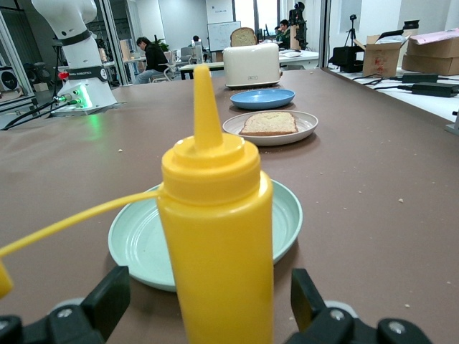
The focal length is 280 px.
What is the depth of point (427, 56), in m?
1.165
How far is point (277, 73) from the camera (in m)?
1.159
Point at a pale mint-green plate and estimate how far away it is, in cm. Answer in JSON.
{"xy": [138, 246], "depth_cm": 28.2}
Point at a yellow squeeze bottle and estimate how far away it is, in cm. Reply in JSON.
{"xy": [216, 193], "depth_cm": 9.2}
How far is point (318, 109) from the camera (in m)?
0.750
